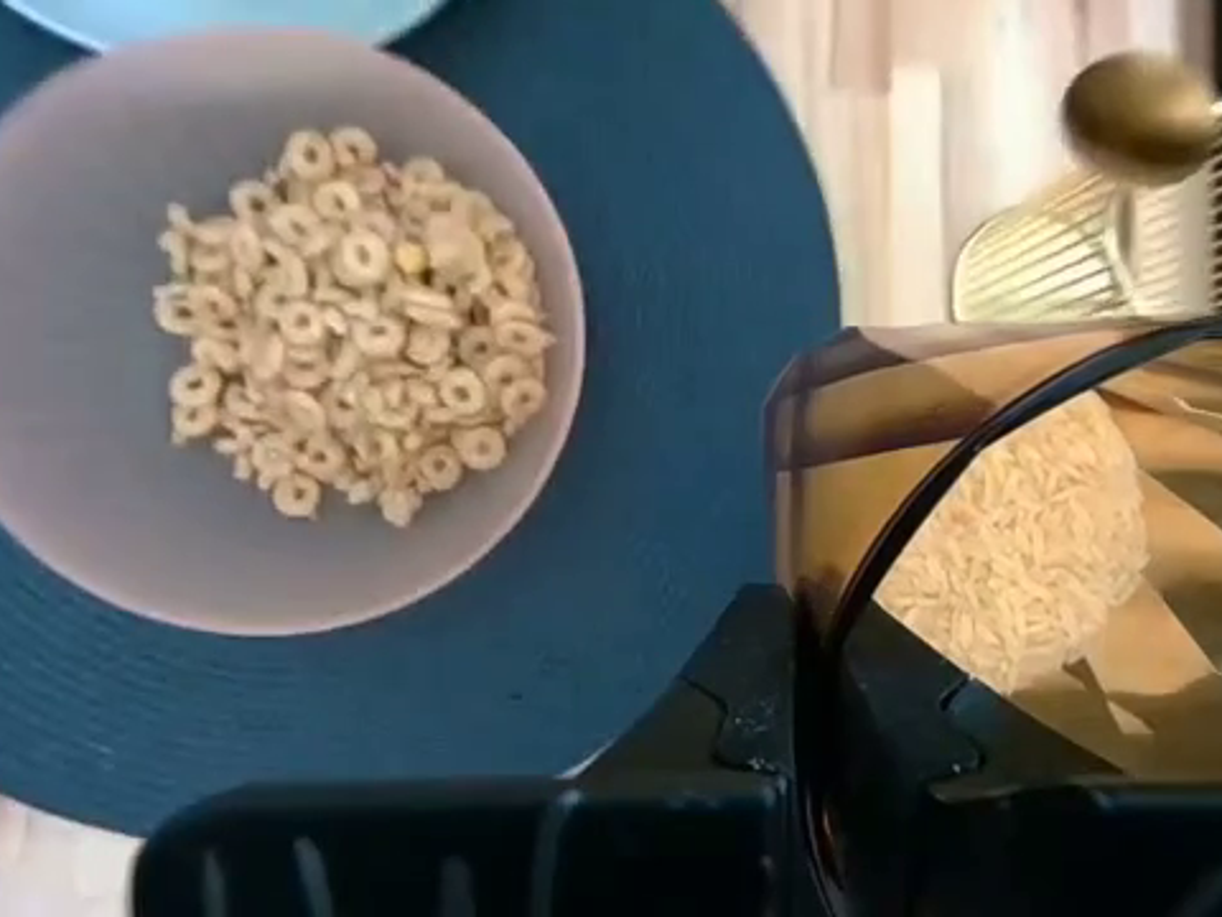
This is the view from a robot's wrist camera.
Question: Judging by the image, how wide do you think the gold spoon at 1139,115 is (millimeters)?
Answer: 41 mm.

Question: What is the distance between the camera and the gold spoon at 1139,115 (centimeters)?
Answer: 22 cm.

